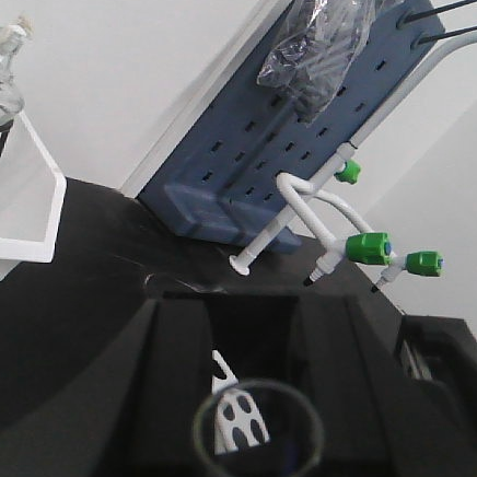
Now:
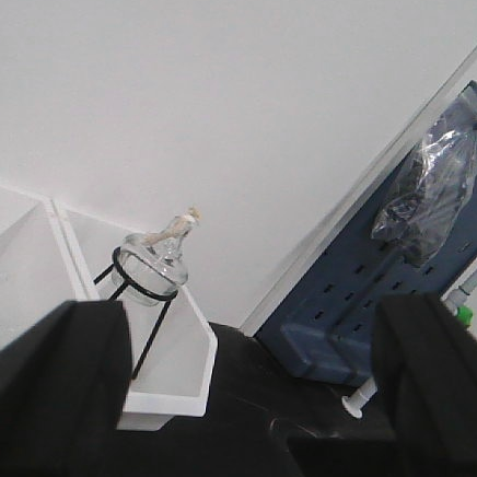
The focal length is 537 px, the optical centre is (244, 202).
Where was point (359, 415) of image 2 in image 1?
[246, 272]
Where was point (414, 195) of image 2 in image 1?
[304, 35]
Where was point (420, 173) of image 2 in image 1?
[312, 10]
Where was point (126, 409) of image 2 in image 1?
out of view
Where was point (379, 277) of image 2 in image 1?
[271, 136]
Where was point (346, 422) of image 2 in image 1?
[231, 279]
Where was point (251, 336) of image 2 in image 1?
[132, 197]
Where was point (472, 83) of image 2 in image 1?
out of view
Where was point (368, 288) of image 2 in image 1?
[259, 147]
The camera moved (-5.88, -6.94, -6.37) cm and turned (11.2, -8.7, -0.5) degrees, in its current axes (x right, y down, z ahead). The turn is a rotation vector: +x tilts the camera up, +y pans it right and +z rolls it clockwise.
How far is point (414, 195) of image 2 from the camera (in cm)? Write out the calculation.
In image 1: (304, 35)
Lens distortion: small
With the camera's turn undone = (304, 35) rotated by (-11.2, 8.7, 0.5) degrees = (386, 143)
Parallax in y = 143 - 195 = -52 px
Pixels from centre = 143 - 202 = -59 px
Depth = (focal length * move down - pixels from centre * move ahead) / parallax = (537 * (-6.94) - (-59) * (-6.37)) / (-52) = (-3726.78 - 375.83) / (-52) = -4102.61 / (-52) = 78.9 cm
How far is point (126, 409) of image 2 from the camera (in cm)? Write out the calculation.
In image 1: out of view, so can't triangulate
Estimated depth: about 49.2 cm
